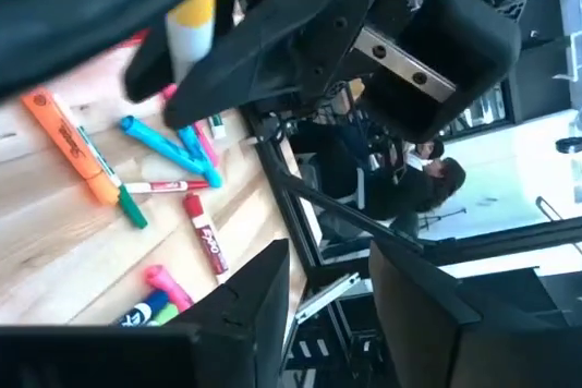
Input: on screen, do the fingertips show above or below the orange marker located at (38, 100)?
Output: below
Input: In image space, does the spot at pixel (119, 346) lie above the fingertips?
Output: no
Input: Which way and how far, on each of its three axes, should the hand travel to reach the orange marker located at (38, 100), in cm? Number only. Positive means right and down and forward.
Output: -20.9, -3.2, 17.6
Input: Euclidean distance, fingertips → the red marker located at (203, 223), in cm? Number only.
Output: 33.7
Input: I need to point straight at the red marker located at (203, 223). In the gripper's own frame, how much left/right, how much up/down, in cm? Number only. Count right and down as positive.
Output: -12.8, 12.1
